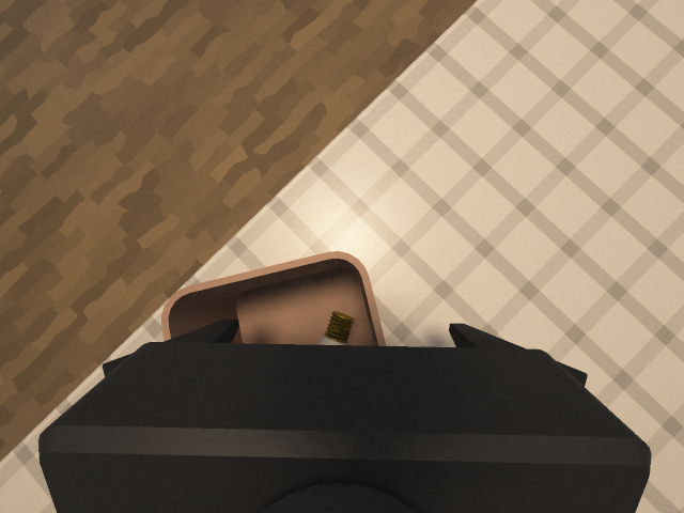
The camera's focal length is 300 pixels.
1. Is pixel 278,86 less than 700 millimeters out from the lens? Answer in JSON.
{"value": false}
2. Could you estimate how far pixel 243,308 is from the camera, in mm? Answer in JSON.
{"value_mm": 227}
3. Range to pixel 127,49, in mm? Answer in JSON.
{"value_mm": 1062}
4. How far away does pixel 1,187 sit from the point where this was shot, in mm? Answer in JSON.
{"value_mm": 1035}
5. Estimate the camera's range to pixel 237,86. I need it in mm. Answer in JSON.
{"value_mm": 1035}
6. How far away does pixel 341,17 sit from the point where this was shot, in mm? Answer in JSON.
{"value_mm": 1043}
